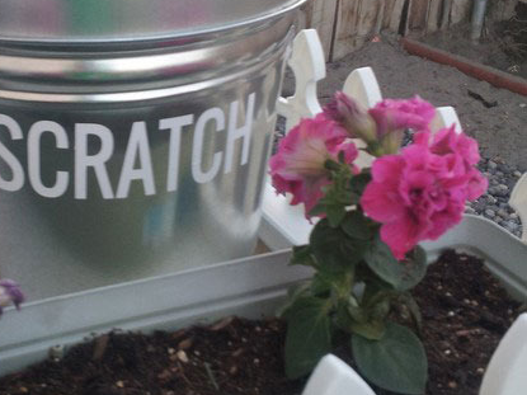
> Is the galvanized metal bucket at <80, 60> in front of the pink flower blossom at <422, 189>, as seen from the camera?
no
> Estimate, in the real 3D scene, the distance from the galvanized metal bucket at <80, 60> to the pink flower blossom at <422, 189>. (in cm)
24.3cm
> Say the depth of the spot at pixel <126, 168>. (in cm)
91.6cm
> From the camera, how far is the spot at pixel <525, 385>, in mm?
776mm
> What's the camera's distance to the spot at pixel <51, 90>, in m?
0.889m
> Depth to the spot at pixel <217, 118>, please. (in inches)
36.9in
